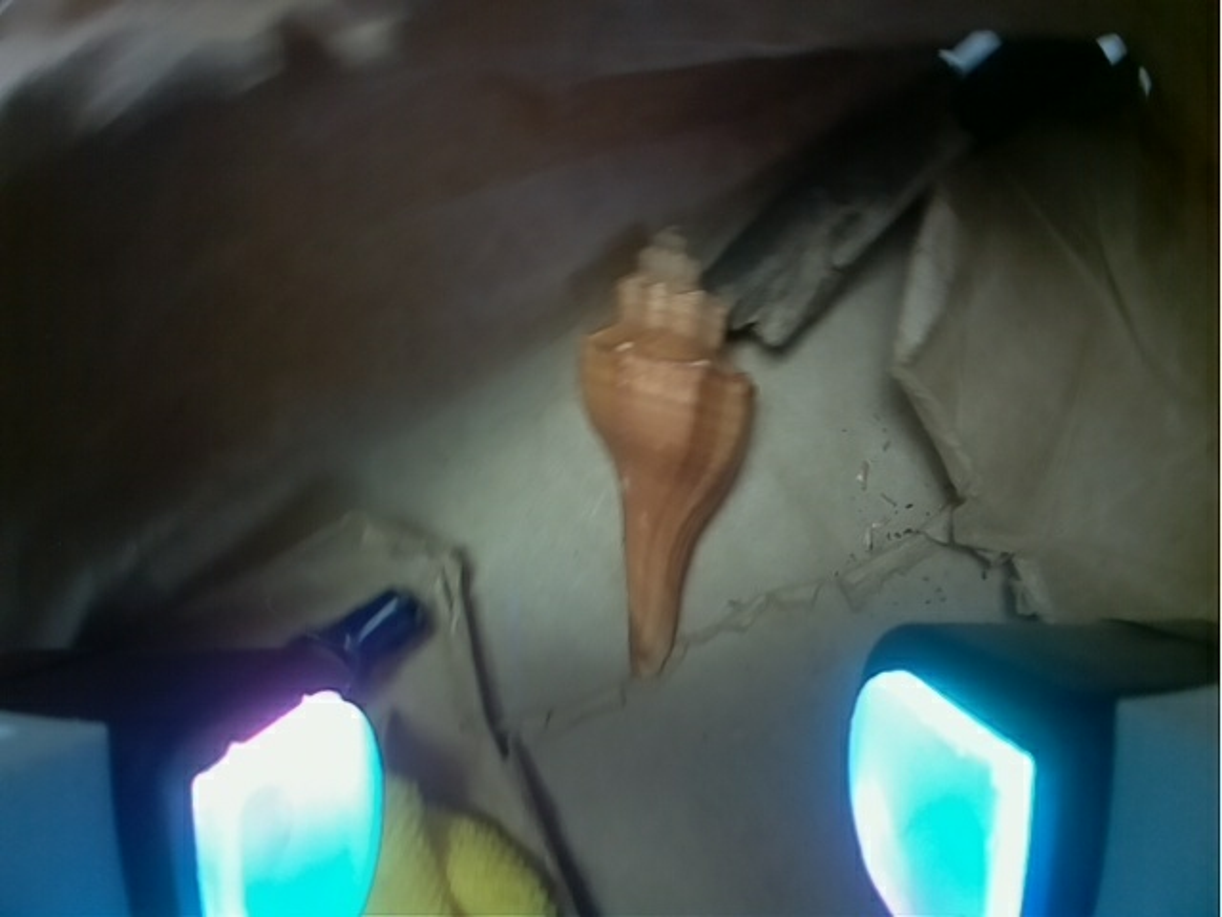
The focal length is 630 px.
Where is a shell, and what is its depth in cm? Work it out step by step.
Location: (667, 430)
Edge pixels: (613, 462), (752, 436)
Size in pixels = sqrt((752 - 613)**2 + (462 - 436)**2) = 141 px
Physical size ~ 2.6 cm
Depth = focal length * physical size / size in pixels = 630 * 2.6 / 141 = 11.6 cm
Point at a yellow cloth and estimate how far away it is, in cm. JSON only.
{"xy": [449, 870], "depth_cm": 11.0}
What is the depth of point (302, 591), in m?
0.13
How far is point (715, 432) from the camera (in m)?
0.11
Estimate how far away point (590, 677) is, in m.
0.12
